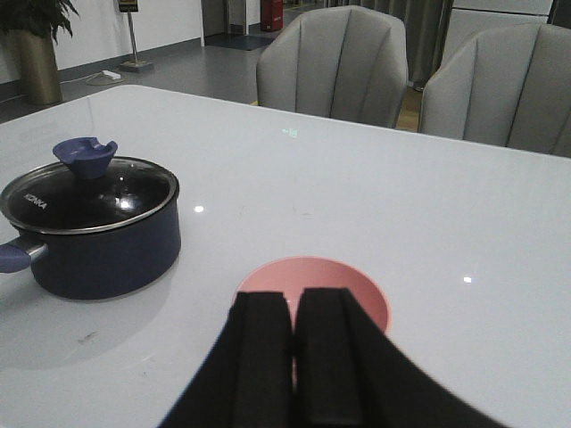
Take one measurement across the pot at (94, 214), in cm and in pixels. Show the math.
True span ≈ 16.9 cm
Edges: (90, 137), (90, 299)
Span in the image = 299 − 137 = 162 px
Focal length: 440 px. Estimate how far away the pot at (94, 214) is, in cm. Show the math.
Distance from the camera = focal length × true span ÷ span in the image = 440 × 16.9 ÷ 162 = 45.9 cm
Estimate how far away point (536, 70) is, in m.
1.155
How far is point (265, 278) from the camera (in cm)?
41.7
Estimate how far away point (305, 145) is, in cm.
82.2
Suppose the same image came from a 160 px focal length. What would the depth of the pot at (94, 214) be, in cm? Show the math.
Distance from the camera = focal length × true span ÷ span in the image = 160 × 16.9 ÷ 162 = 16.7 cm
